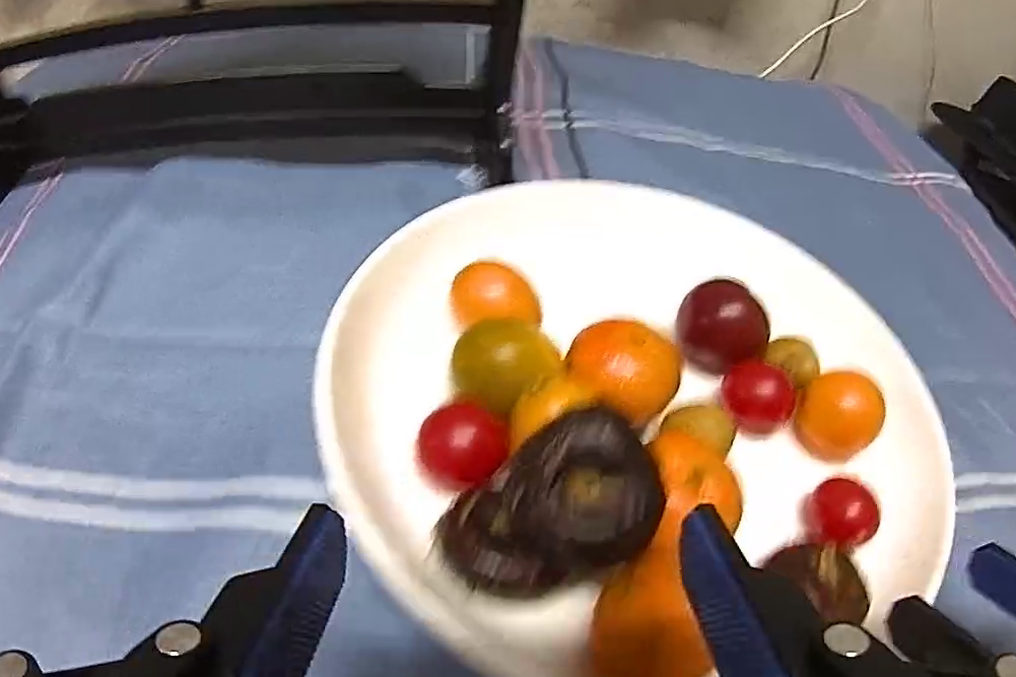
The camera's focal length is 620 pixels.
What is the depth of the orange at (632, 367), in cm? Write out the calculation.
Actual size ≈ 4.1 cm
Opposite edges: (582, 331), (673, 397)
Apparent size = sqrt((673 - 582)^2 + (397 - 331)^2) = 112 px
Distance = focal length * actual size / apparent size = 620 * 4.1 / 112 = 22.7 cm
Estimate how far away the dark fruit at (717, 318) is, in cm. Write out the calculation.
Actual size ≈ 3.6 cm
Opposite edges: (702, 283), (737, 362)
Apparent size = sqrt((737 - 702)^2 + (362 - 283)^2) = 86 px
Distance = focal length * actual size / apparent size = 620 * 3.6 / 86 = 26.0 cm
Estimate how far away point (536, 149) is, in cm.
39.8
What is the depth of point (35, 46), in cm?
24.7
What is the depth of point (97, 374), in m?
0.23
